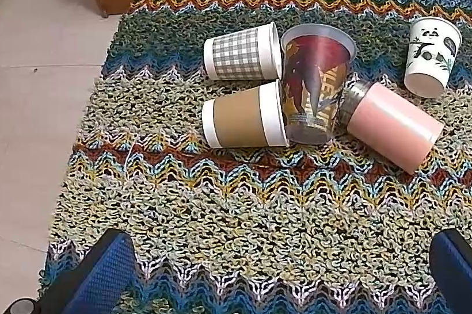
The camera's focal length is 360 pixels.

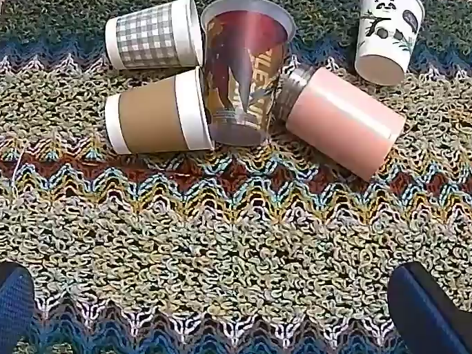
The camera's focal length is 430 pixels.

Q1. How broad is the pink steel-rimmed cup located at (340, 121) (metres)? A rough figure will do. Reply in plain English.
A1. A gripper closing on the pink steel-rimmed cup located at (340, 121) needs an opening of about 0.06 metres.

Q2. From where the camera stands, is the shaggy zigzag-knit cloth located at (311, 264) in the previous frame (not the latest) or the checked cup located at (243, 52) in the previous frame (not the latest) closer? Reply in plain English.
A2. Comparing the shaggy zigzag-knit cloth located at (311, 264) in the previous frame (not the latest) and the checked cup located at (243, 52) in the previous frame (not the latest), the smaller distance from the camera belongs to the shaggy zigzag-knit cloth.

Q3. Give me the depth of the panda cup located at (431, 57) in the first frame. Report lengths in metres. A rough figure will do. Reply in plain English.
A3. Seen from the camera, the panda cup located at (431, 57) in the first frame lies at a depth of 0.38 metres.

